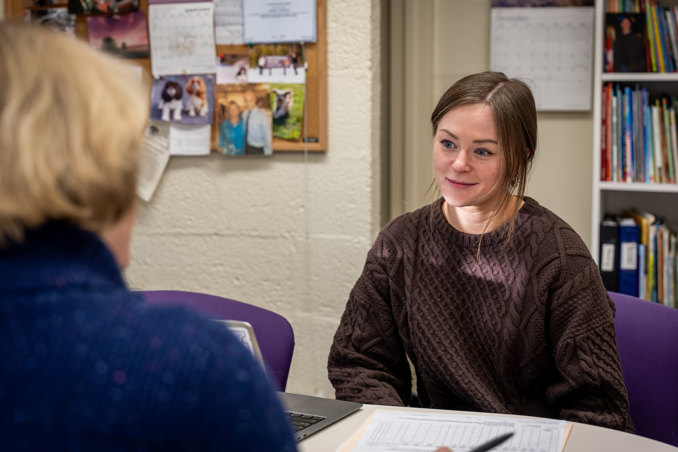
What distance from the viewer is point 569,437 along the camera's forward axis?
0.99m

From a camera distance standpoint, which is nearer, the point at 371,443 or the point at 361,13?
the point at 371,443

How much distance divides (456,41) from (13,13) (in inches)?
62.1

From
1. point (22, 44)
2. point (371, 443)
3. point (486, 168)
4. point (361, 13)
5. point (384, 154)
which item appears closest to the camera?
point (22, 44)

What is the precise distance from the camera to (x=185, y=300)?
1.54m

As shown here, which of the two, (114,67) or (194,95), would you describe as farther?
(194,95)

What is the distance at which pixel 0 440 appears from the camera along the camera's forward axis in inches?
18.8

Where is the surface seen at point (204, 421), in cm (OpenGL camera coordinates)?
(-10, -14, -47)

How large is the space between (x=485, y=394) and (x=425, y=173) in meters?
1.21

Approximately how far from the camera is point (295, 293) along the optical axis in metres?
2.20

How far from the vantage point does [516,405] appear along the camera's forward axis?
137cm

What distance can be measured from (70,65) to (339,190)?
161 centimetres

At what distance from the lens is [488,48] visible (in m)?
2.37

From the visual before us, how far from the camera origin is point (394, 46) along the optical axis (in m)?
2.35

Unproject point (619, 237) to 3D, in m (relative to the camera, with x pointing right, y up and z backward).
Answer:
(0.95, -0.04, -2.18)

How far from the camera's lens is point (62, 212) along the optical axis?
0.49m

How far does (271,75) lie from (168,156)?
466mm

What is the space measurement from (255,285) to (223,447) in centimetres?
178

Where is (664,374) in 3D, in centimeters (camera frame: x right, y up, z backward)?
(72, -33, -142)

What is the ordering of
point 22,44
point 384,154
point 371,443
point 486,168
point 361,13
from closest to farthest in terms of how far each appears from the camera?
point 22,44 → point 371,443 → point 486,168 → point 361,13 → point 384,154

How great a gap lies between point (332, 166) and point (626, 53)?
1.04m

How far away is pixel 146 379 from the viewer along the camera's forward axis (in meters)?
0.47

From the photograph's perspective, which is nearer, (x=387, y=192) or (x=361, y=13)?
(x=361, y=13)
